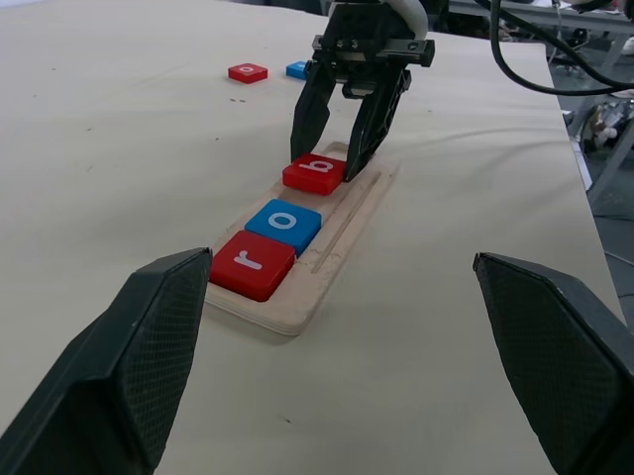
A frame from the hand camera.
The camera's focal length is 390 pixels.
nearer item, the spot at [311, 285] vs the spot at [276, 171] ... The spot at [311, 285]
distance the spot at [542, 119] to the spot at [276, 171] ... 0.293 m
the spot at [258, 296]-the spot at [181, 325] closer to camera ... The spot at [181, 325]
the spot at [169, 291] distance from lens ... 0.074 m
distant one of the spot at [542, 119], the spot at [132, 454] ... The spot at [542, 119]
